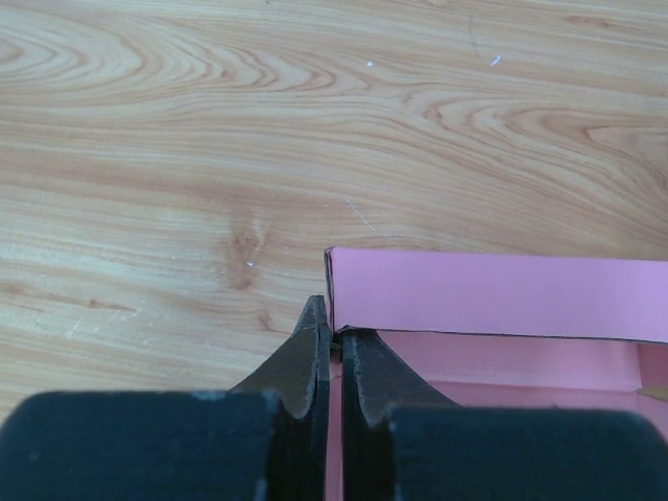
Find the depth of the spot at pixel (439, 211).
Estimated at 20.4 centimeters.
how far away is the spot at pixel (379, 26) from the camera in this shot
It's 23.8 centimeters away.
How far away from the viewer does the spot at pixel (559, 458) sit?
Close to 3.1 centimeters.
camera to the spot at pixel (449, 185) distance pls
It's about 20.7 centimeters away.
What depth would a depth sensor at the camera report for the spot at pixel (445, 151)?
About 21.3 centimeters.
